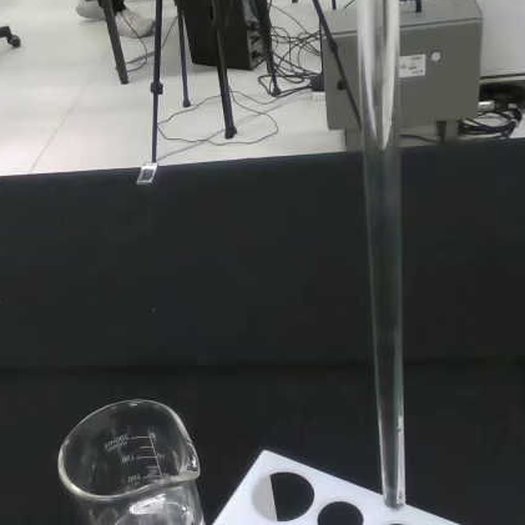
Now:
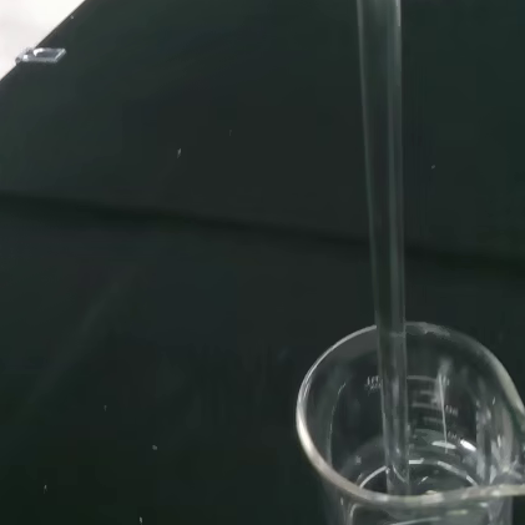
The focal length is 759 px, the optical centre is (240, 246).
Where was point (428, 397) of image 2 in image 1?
[145, 450]
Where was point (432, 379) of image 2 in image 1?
[145, 437]
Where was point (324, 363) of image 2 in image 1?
[77, 434]
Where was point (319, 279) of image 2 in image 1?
[79, 400]
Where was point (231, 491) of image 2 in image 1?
out of view
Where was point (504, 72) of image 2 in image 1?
[199, 239]
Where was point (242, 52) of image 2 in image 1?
[4, 239]
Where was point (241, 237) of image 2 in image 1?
[16, 379]
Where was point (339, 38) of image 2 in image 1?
[81, 222]
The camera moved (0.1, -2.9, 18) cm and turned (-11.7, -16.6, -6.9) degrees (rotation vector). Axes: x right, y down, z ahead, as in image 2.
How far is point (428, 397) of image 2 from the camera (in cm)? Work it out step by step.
In image 1: (145, 450)
Lens distortion: small
With the camera's turn undone = (145, 450) rotated by (11.7, 16.6, 6.9) degrees = (352, 291)
Shift in y = 291 - 397 = -106 px
Pixels from centre = 291 - 246 = 45 px
Depth = (focal length * move down - pixels from centre * move ahead) / shift = (759 * (-2.9) - 45 * 18) / (-106) = (-2201.1 - 810) / (-106) = -3011.1 / (-106) = 28.4 cm
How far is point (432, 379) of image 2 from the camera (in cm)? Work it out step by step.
In image 1: (145, 437)
Lens distortion: small
With the camera's turn undone = (145, 437) rotated by (11.7, 16.6, 6.9) degrees = (354, 279)
Shift in y = 279 - 379 = -100 px
Pixels from centre = 279 - 246 = 33 px
Depth = (focal length * move down - pixels from centre * move ahead) / shift = (759 * (-2.9) - 33 * 18) / (-100) = (-2201.1 - 594) / (-100) = -2795.1 / (-100) = 28.0 cm
